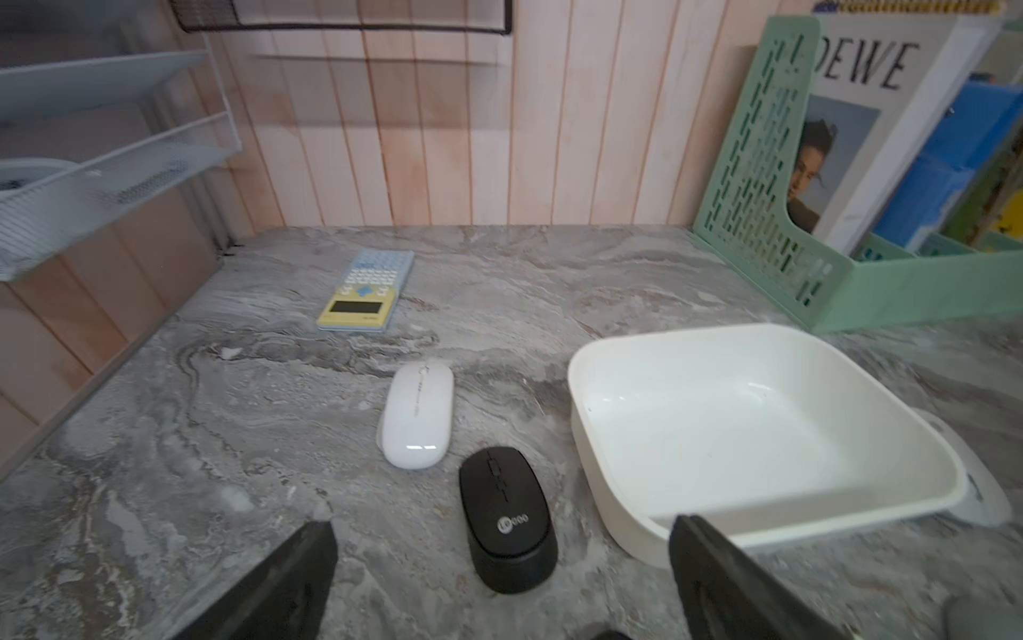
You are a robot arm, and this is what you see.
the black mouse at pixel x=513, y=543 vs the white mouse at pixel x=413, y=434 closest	black mouse
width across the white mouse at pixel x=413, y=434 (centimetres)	5.6
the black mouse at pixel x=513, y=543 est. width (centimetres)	5.5
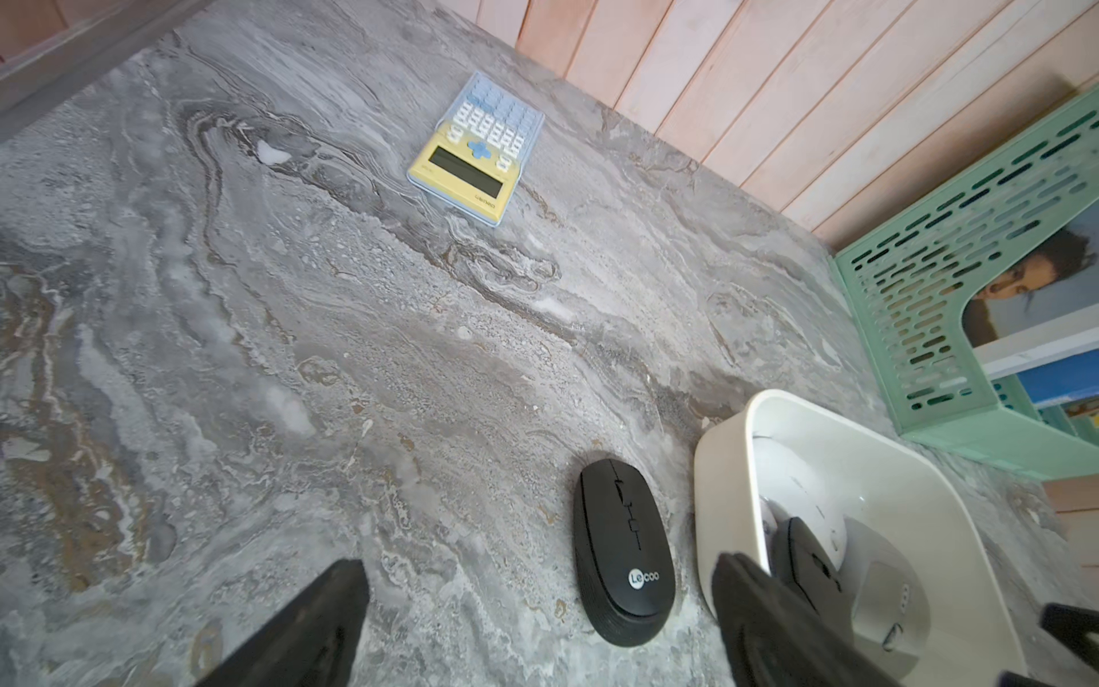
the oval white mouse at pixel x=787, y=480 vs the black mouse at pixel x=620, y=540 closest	black mouse
